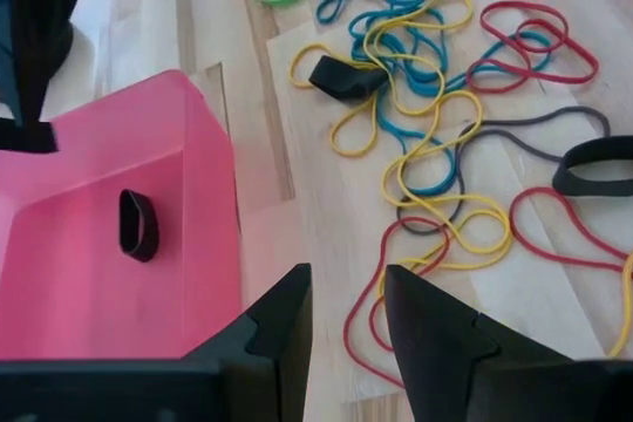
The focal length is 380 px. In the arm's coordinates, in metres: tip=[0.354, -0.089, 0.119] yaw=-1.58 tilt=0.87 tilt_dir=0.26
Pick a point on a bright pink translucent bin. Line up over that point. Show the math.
Bright pink translucent bin: at (47, 297)
Where the gripper would land: (397, 341)
Error right in the picture ~ -0.272 m
Error up in the picture ~ 0.047 m
Picture right, in the arm's axes = (cos(yaw), sin(yaw)) = (cos(-1.58), sin(-1.58)) = (-0.009, -1.000)
Picture up, in the arm's axes = (-sin(yaw), cos(yaw)) = (1.000, -0.009)
Move = error right * picture right + error up * picture up = -0.272 * (-0.009, -1.000) + 0.047 * (1.000, -0.009) = (0.049, 0.272) m
Goal = tip + move = (0.354, -0.089) + (0.049, 0.272) = (0.403, 0.183) m
Distance to move = sqrt(0.049**2 + 0.272**2) = 0.276 m
Already lined up (within 0.02 m)? 0.276 >= 0.02, so no
